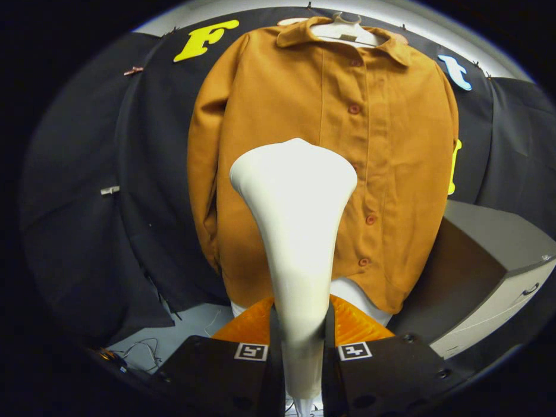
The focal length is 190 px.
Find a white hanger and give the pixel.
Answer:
(342, 31)

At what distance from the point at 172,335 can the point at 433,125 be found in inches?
65.22

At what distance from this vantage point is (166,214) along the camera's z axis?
2.513 feet

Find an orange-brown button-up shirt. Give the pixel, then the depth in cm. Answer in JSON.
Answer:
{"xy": [383, 158], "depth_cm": 23.2}

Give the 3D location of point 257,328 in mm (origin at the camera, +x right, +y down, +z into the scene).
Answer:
(-14, 76, 88)

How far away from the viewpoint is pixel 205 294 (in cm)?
99.8

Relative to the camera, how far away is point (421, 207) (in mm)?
238

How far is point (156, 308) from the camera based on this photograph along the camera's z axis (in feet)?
3.019

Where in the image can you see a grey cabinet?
(490, 260)

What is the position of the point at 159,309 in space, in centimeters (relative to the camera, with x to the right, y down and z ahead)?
(-82.5, 74.0, 93.5)

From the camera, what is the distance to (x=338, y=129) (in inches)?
9.16

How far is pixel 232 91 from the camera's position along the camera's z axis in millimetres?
233

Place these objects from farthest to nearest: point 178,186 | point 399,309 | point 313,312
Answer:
point 178,186
point 399,309
point 313,312

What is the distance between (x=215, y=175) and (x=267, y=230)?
20.5 centimetres

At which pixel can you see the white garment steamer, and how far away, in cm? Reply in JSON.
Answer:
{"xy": [297, 212], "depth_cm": 10.9}

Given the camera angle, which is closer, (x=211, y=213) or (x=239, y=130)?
(x=239, y=130)

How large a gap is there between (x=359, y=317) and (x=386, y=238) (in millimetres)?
211

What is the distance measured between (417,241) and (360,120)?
0.754 ft

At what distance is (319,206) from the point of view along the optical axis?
11.1cm

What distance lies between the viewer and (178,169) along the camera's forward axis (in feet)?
2.214

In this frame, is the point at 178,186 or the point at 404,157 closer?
the point at 404,157
